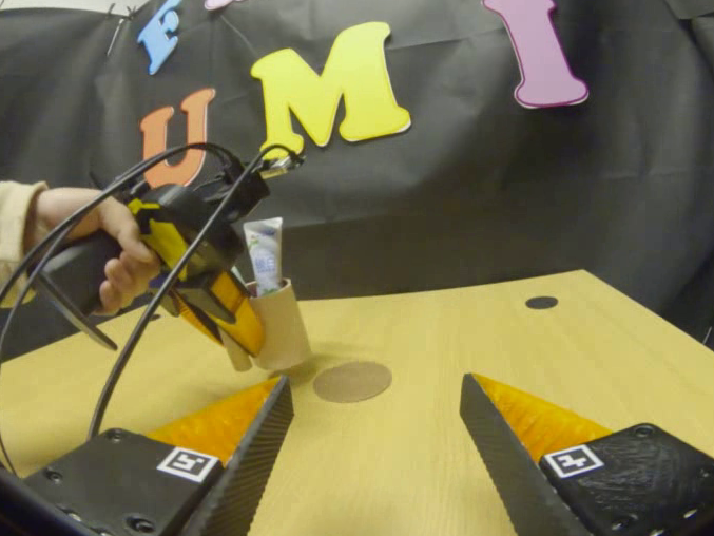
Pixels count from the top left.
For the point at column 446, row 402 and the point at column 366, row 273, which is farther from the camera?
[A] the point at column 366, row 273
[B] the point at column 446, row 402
[A]
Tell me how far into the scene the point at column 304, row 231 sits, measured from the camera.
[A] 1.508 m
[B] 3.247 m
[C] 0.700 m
[C]
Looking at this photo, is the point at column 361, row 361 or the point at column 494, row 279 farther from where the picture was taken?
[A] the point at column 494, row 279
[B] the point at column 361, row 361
[A]
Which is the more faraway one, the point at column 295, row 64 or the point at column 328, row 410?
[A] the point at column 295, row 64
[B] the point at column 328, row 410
[A]
